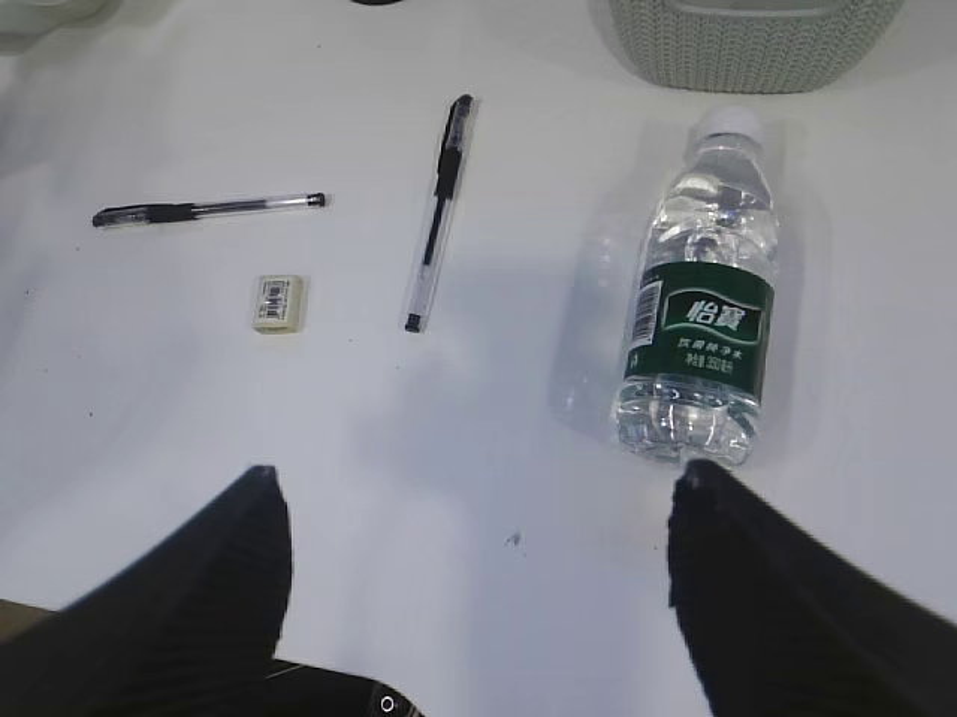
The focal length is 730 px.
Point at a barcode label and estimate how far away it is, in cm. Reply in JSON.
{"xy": [646, 309], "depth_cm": 33.2}
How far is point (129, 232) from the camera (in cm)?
46.6
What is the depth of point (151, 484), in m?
0.403
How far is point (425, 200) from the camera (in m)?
0.430
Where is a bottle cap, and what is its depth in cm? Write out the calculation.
Location: (725, 120)
Opposite edges: (699, 123), (762, 126)
Span in the image = sqrt((762 - 699)**2 + (126 - 123)**2) = 63 px
Physical span ~ 3.0 cm
Distance = focal length * physical span / span in the image = 730 * 3.0 / 63 = 34.8 cm
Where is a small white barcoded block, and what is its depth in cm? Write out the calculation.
Location: (277, 314)
Opposite edges: (275, 331), (282, 275)
Span in the image = sqrt((282 - 275)**2 + (331 - 275)**2) = 56 px
Physical span ~ 3.3 cm
Distance = focal length * physical span / span in the image = 730 * 3.3 / 56 = 43.0 cm
